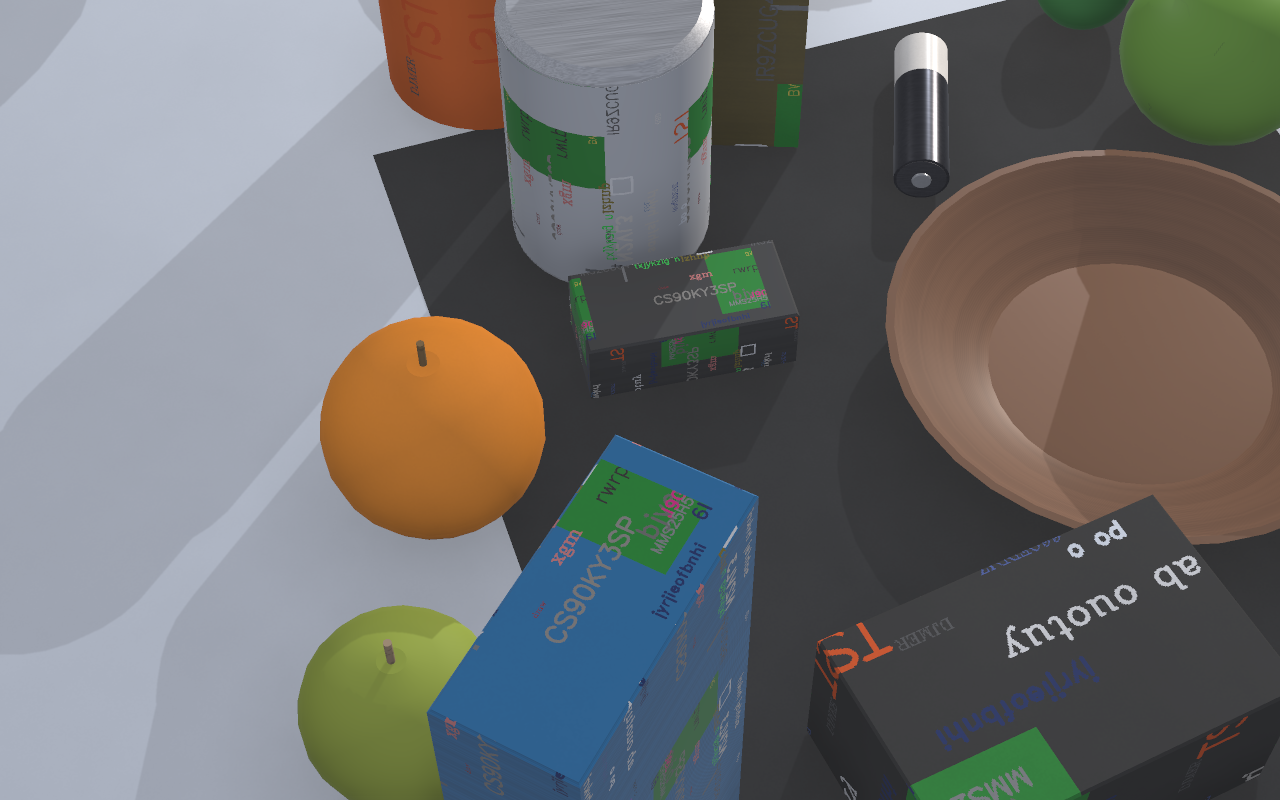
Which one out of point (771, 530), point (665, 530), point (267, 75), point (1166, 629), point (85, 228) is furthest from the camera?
point (267, 75)

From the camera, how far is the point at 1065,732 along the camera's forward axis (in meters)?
0.556

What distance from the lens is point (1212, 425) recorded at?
26.94 inches

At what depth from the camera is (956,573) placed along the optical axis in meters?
0.654

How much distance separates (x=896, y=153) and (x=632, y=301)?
13.0 centimetres

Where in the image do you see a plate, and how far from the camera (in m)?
(1102, 338), 0.708 m

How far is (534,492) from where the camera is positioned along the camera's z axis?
2.215 ft

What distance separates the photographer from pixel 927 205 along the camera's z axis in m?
0.754

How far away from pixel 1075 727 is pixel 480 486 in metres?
0.196

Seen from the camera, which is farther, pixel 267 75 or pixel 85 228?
pixel 267 75

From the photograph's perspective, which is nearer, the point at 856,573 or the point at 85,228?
the point at 856,573

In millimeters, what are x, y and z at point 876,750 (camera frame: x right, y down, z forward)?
(67, 99, 561)

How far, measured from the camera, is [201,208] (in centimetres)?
75.7

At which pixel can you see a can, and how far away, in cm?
(607, 128), 65.9 cm

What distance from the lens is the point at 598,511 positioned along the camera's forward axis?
0.468 m

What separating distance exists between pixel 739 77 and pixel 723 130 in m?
0.029

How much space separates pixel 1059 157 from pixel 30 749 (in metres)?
0.415

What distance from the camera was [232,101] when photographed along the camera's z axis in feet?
2.600

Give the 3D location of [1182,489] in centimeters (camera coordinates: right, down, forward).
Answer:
(18.2, 3.0, 66.6)
